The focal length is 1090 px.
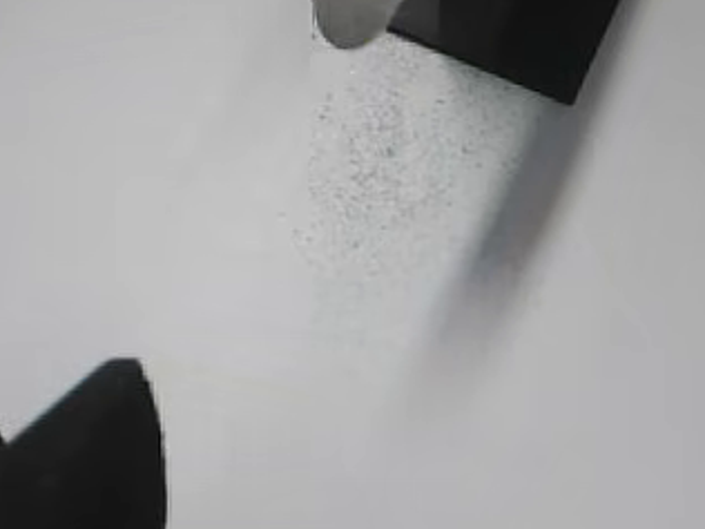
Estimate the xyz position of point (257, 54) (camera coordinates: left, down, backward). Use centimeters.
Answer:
(3.1, -6.9, -36.3)

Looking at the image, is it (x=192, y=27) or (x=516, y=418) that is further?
(x=192, y=27)

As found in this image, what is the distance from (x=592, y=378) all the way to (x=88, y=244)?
0.16 metres

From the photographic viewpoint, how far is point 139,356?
1.116 feet

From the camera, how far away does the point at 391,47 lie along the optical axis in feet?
1.18

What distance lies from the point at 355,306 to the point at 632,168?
9.8 centimetres

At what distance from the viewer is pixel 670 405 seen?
0.32m

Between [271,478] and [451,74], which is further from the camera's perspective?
[451,74]

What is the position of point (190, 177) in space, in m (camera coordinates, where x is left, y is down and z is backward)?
(0.051, -0.028, -0.354)

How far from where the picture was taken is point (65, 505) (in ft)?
0.32

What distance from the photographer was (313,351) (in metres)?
0.34

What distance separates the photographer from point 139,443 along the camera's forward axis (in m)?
0.11

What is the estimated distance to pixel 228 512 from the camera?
0.33 m

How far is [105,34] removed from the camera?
1.211ft

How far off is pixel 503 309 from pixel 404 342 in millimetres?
32

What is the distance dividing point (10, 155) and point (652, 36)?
0.693 feet

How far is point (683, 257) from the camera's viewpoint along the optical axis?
1.094ft

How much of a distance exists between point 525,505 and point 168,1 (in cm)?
20.0

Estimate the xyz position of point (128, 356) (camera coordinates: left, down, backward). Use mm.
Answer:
(67, 27, -340)

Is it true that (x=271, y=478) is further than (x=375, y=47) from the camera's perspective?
No

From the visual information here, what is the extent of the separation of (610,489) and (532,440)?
2.6cm
